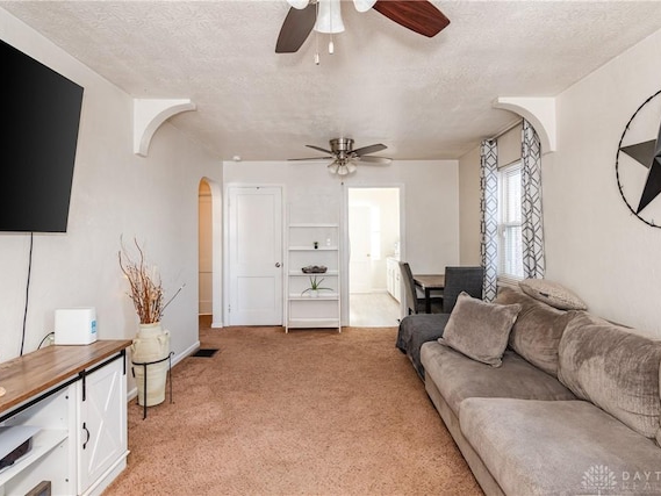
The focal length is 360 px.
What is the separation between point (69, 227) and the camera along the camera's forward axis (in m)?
2.30

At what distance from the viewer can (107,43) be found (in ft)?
6.93

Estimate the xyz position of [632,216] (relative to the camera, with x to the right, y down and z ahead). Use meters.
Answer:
(1.80, -0.19, 2.12)

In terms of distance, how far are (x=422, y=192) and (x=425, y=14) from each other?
4.11 meters

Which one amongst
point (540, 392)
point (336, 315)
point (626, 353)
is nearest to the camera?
point (626, 353)

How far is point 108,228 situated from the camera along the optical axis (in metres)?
2.70

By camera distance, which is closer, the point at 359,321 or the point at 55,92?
the point at 55,92

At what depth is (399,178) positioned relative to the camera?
543cm

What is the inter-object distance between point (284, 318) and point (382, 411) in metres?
2.99

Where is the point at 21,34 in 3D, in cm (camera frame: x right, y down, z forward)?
(-160, -111, 193)

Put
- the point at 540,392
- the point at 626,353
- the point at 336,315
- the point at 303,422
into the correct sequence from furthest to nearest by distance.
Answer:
the point at 336,315, the point at 303,422, the point at 540,392, the point at 626,353

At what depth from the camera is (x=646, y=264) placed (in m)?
2.02

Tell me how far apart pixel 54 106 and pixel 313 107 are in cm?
184

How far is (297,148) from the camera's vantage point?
4633 mm

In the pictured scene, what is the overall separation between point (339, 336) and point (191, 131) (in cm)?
309

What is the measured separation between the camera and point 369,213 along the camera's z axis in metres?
9.03

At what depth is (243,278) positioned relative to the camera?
218 inches

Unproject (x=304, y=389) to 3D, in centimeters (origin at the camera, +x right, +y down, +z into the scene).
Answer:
(-22, 123, 316)

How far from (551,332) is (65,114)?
10.3 ft

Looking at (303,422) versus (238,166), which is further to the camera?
(238,166)

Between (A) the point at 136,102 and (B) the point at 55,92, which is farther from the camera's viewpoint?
(A) the point at 136,102

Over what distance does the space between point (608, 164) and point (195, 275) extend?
413cm

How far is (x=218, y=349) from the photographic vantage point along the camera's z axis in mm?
4398
